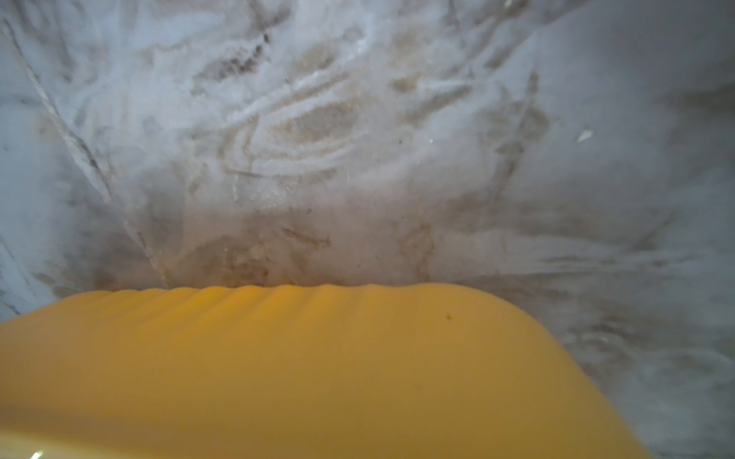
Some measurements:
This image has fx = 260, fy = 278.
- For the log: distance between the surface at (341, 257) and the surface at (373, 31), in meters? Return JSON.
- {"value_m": 0.065}
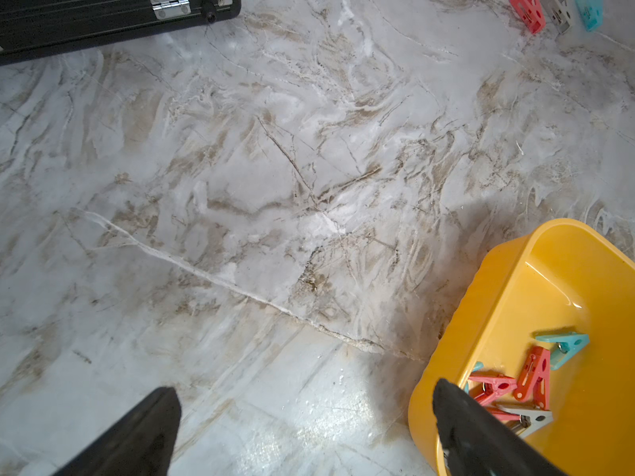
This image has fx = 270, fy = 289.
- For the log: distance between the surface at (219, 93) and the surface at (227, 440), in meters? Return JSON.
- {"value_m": 0.302}
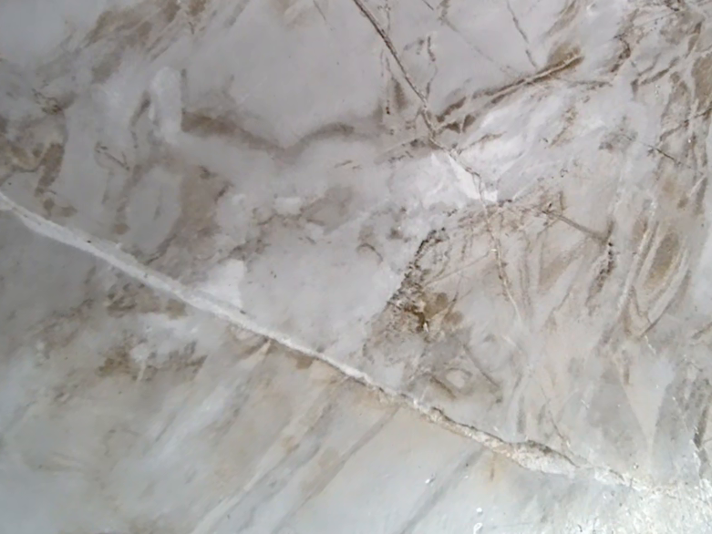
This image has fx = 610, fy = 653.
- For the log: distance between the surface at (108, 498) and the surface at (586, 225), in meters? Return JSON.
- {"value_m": 0.217}
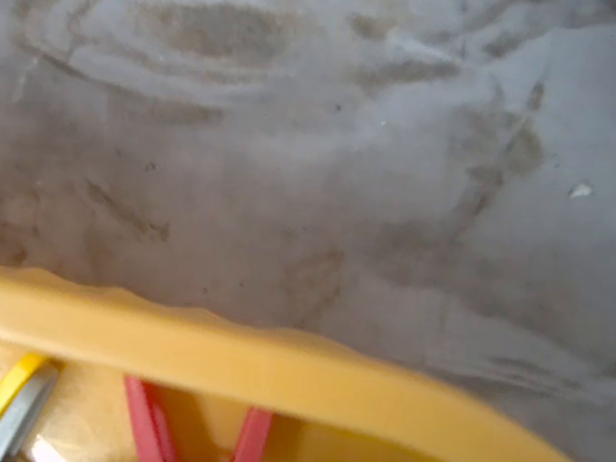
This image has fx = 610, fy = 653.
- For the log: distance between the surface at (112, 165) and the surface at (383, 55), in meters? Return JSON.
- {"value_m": 0.055}
